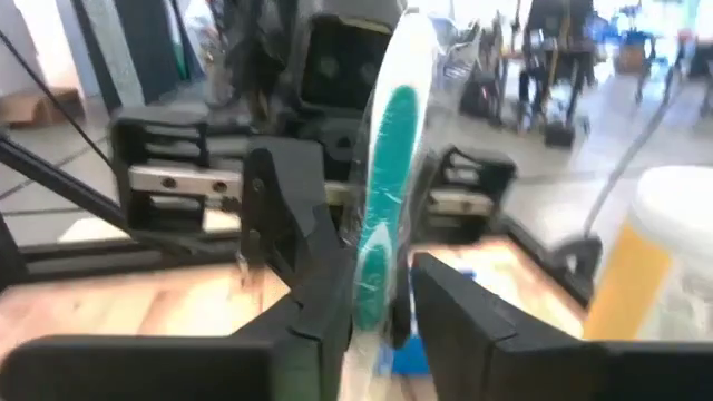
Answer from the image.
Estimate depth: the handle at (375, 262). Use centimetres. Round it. Around 10 centimetres
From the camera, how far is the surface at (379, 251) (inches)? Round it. Around 4 inches
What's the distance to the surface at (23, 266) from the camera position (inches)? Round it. Around 19 inches
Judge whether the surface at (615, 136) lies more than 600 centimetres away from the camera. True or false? False
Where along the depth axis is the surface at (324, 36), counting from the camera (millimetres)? Around 152 millimetres
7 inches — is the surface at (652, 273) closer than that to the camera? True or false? False
